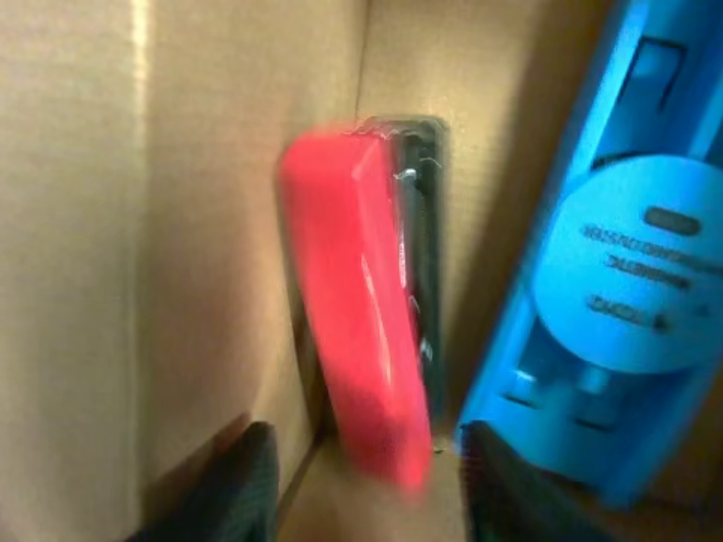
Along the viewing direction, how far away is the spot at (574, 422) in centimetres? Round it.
15 cm from the camera.
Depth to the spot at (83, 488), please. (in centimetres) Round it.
I'd estimate 7 cm.
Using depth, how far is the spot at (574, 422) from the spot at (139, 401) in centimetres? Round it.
Approximately 13 cm.
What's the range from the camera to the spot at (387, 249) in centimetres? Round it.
10 cm.
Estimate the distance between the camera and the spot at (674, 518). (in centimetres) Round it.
I'd say 15 cm.
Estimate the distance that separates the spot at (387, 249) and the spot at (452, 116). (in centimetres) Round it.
Straight line: 6 cm.
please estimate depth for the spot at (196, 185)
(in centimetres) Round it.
About 7 cm from the camera.
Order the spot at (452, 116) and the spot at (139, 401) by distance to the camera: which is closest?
That's the spot at (139, 401).
